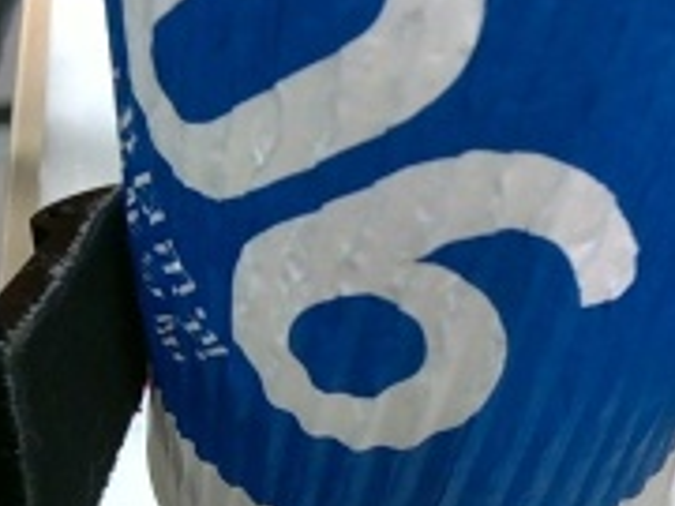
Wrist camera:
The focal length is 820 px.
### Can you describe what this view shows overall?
A blue surface with large pale lettering fills most of the view, seen from very close up. A dark, flat piece with a rough edge sits against its left side. Behind it on the left there is a bright, blurry background with a tan strip.

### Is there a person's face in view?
No

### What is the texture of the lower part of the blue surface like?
Ridged, with fine creases

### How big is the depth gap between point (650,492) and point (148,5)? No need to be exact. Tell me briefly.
Just about 24 millimetres.

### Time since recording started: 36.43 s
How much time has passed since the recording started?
36.43 s

